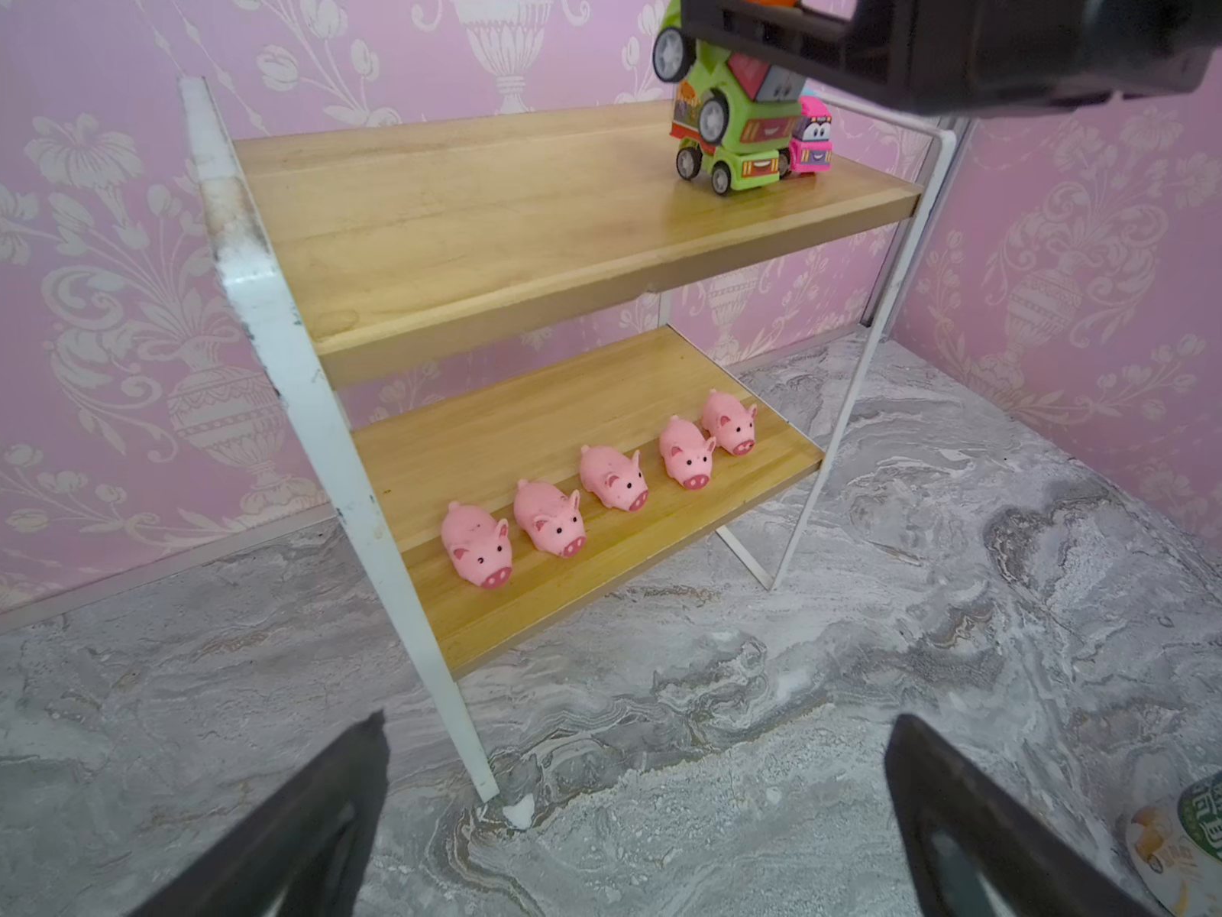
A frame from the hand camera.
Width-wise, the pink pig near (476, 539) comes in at 40 millimeters.
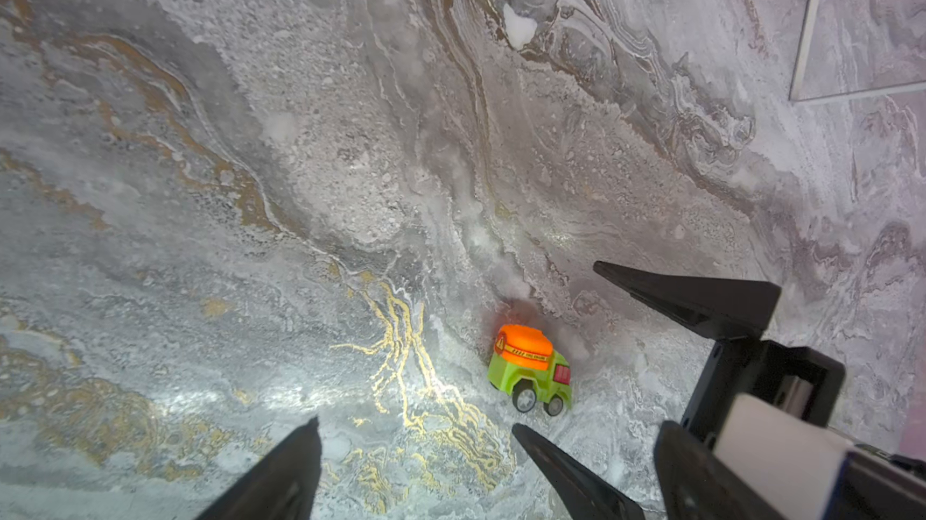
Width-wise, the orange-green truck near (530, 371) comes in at 46 millimeters.
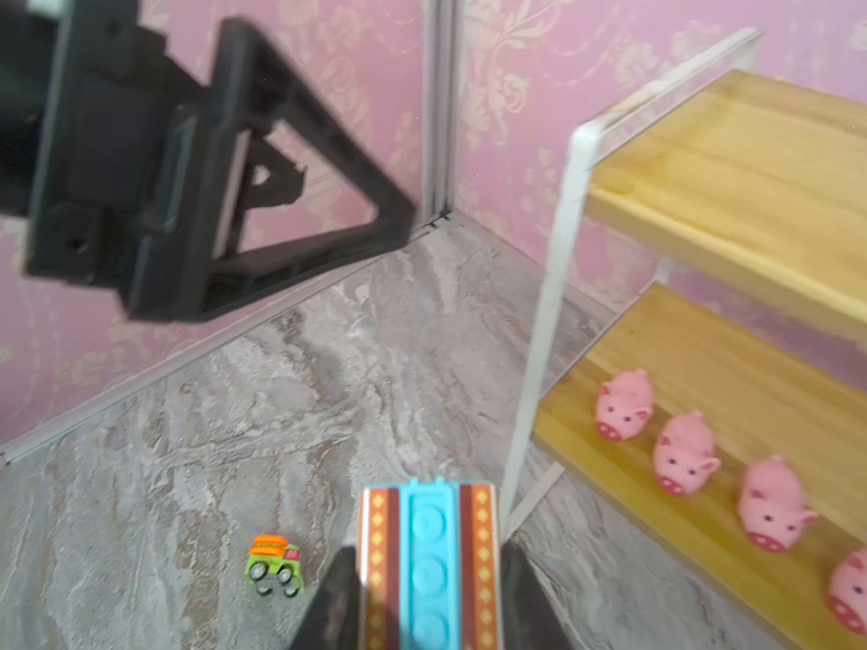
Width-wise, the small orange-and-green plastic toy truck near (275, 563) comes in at 43 millimeters.
